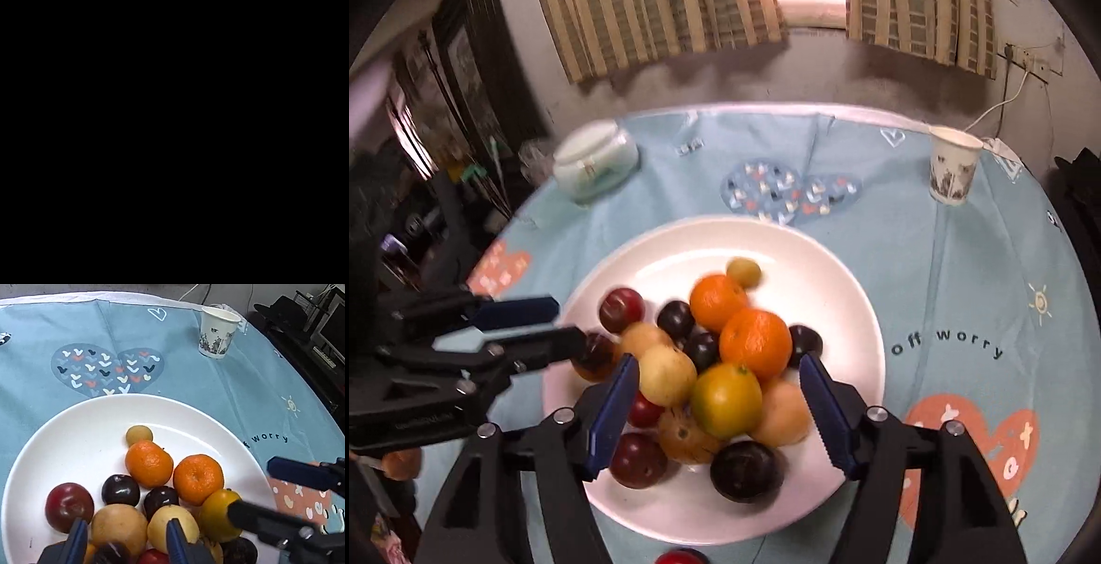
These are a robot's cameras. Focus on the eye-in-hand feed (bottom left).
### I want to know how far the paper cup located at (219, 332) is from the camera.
41.1 cm

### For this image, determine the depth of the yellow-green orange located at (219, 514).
17.5 cm

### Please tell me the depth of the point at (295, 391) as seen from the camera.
47.0 cm

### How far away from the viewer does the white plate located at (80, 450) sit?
22.6 cm

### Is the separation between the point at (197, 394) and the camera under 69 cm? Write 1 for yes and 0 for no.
1

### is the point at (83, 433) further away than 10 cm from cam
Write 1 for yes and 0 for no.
1

